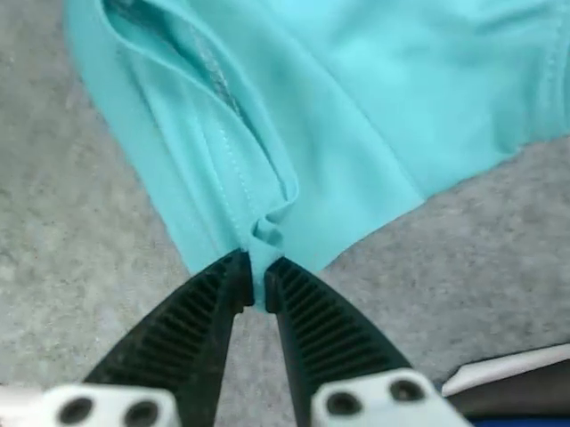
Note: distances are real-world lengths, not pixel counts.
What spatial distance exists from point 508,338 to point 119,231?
0.18m

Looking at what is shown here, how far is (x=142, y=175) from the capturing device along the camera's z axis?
15.2 centimetres

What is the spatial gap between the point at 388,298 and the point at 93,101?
145mm

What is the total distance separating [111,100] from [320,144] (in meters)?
0.07

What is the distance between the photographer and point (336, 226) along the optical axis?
15.3 cm

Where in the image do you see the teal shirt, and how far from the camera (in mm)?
(312,133), 143 mm

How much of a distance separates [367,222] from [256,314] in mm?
71

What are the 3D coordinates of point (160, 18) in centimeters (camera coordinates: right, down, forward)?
(-3.7, -5.9, 12.7)

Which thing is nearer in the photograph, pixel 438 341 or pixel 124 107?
pixel 124 107

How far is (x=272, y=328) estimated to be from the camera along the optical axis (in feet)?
0.63

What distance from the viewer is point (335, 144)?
14.3cm

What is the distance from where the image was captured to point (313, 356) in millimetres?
90

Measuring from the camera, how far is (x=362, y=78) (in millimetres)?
136

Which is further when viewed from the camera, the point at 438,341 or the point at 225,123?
the point at 438,341

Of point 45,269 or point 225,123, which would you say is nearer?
point 225,123

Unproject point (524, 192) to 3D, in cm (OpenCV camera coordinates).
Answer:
(9.5, -0.6, 15.8)

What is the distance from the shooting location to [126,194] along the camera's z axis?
0.529 ft

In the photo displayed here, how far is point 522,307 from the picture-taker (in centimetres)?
18.4
